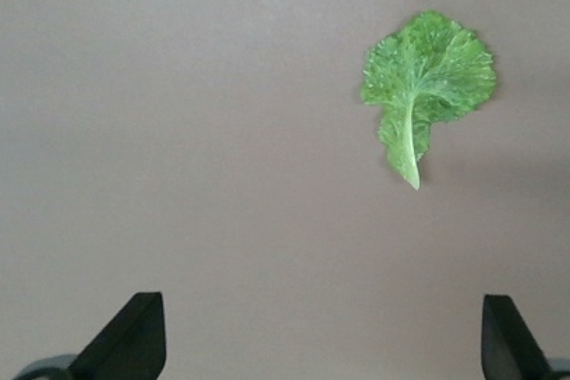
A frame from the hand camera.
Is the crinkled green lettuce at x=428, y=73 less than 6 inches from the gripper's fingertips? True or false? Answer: false
